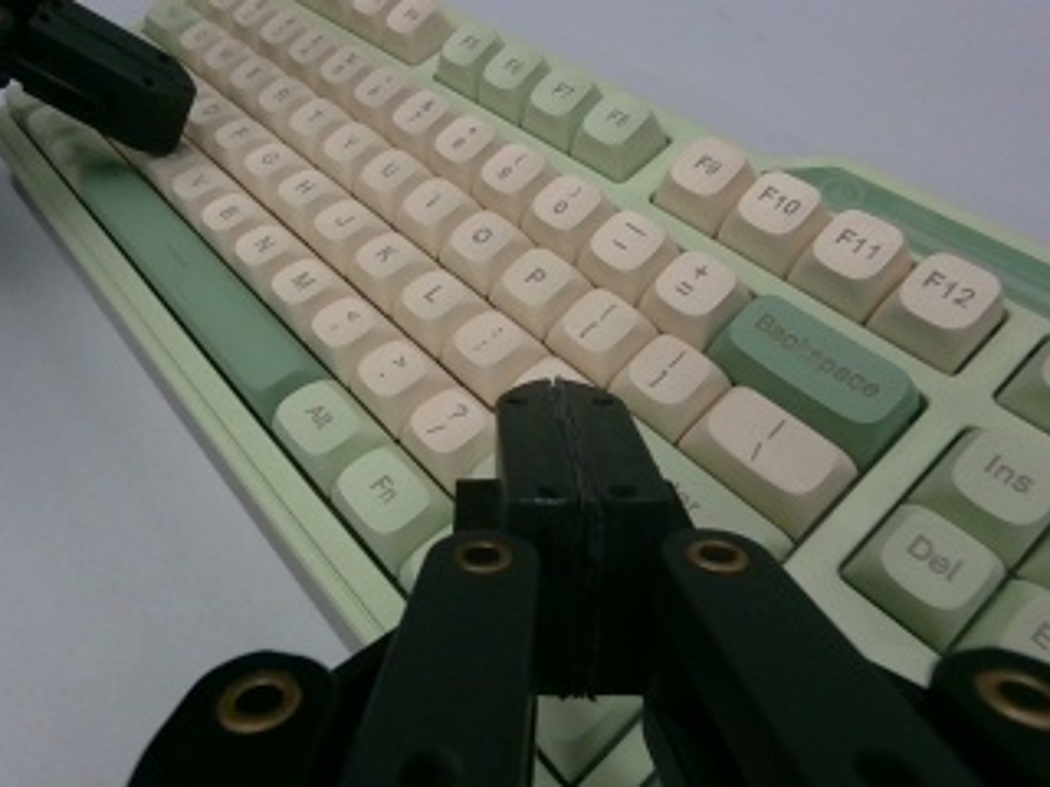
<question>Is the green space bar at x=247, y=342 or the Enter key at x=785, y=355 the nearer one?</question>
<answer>the Enter key</answer>
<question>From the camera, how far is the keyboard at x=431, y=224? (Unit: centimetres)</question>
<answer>around 17.4 centimetres</answer>
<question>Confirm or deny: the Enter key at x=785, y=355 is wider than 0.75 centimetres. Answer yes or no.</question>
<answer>yes</answer>
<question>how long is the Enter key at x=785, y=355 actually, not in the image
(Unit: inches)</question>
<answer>around 1.4 inches</answer>
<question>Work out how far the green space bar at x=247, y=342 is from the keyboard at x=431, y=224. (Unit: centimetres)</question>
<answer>around 5.2 centimetres</answer>
